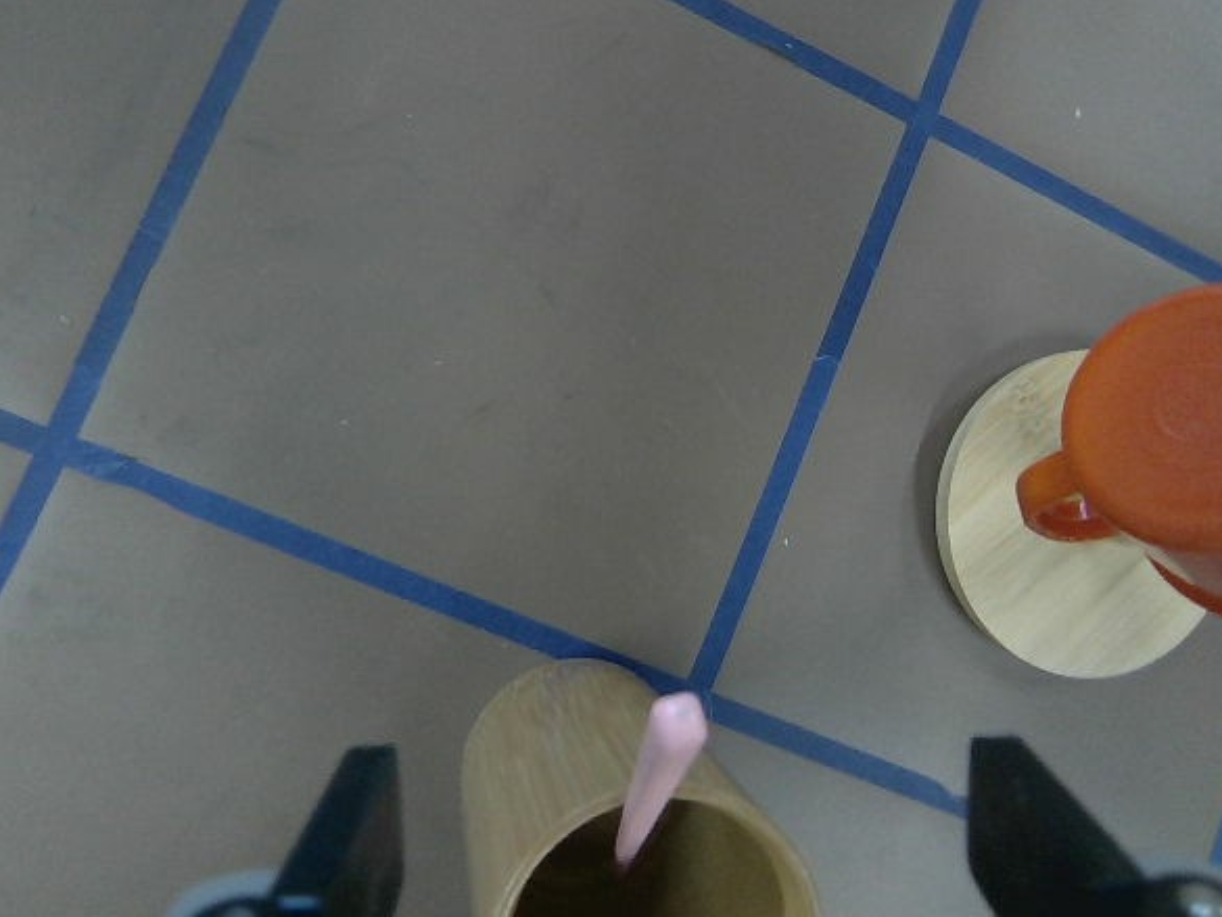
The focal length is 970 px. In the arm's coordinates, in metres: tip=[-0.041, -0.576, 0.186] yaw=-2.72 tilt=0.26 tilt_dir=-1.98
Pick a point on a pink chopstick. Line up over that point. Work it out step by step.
Pink chopstick: pixel (648, 778)
Spot straight below the gripper: (676, 769)
Offset right in the image ≈ -0.003 m
Offset up in the image ≈ -0.003 m
Image right, in the arm's axes = (cos(yaw), sin(yaw)) = (cos(-2.72), sin(-2.72)) = (-0.912, -0.409)
Image up, in the arm's axes = (-sin(yaw), cos(yaw)) = (0.409, -0.912)
Move = offset right × image right + offset up × image up = -0.003 × (-0.912, -0.409) + (-0.003) × (0.409, -0.912) = (0.002, 0.004) m
Target = tip + move = (-0.041, -0.576) + (0.002, 0.004) = (-0.039, -0.572) m
Length of the move = √(0.002² + 0.004²) = 0.004 m
Lined up before the move (within 0.02 m)? 0.004 < 0.02, so yes
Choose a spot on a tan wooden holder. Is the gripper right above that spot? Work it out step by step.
Tan wooden holder: pixel (529, 771)
Spot straight below the gripper: (676, 769)
Offset right in the image ≈ -0.013 m
Offset up in the image ≈ -0.028 m
Image right, in the arm's axes = (cos(yaw), sin(yaw)) = (cos(-2.72), sin(-2.72)) = (-0.912, -0.409)
Image up, in the arm's axes = (-sin(yaw), cos(yaw)) = (0.409, -0.912)
Move = offset right × image right + offset up × image up = -0.013 × (-0.912, -0.409) + (-0.028) × (0.409, -0.912) = (0.000, 0.031) m
Target = tip + move = (-0.041, -0.576) + (0.000, 0.031) = (-0.041, -0.545) m
Length of the move = √(0.000² + 0.031²) = 0.031 m
Lined up (within 0.02 m)? 0.031 ≥ 0.02, so no
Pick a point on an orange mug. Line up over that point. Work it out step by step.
Orange mug: pixel (1185, 416)
Spot straight below the gripper: (676, 769)
Offset right in the image ≈ 0.136 m
Offset up in the image ≈ 0.062 m
Image right, in the arm's axes = (cos(yaw), sin(yaw)) = (cos(-2.72), sin(-2.72)) = (-0.912, -0.409)
Image up, in the arm's axes = (-sin(yaw), cos(yaw)) = (0.409, -0.912)
Move = offset right × image right + offset up × image up = 0.136 × (-0.912, -0.409) + 0.062 × (0.409, -0.912) = (-0.099, -0.112) m
Target = tip + move = (-0.041, -0.576) + (-0.099, -0.112) = (-0.140, -0.688) m
Length of the move = √((-0.099)² + (-0.112)²) = 0.149 m
Lined up before the move (within 0.02 m)? 0.149 ≥ 0.02, so no
